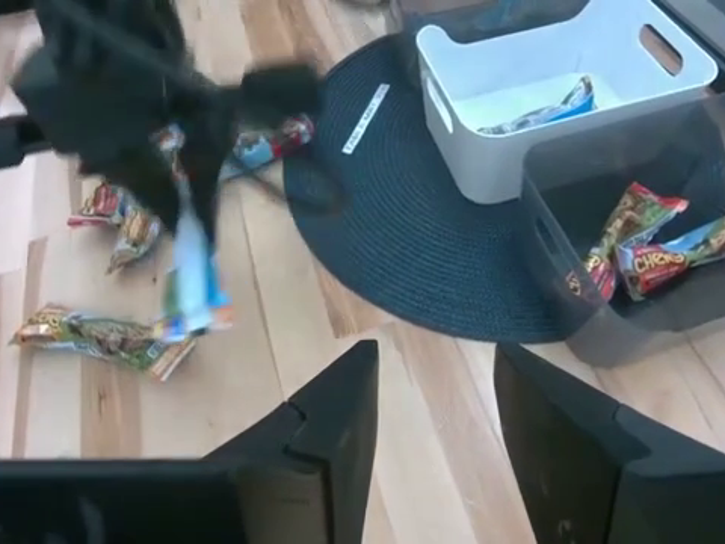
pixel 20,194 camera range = 45.4 cm.
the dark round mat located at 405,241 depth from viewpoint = 38.4 cm.
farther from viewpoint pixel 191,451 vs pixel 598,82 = Pixel 598,82.
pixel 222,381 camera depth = 33.9 cm.
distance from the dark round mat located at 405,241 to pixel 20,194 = 34.9 cm.
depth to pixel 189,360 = 35.1 cm.
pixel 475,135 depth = 32.6 cm.
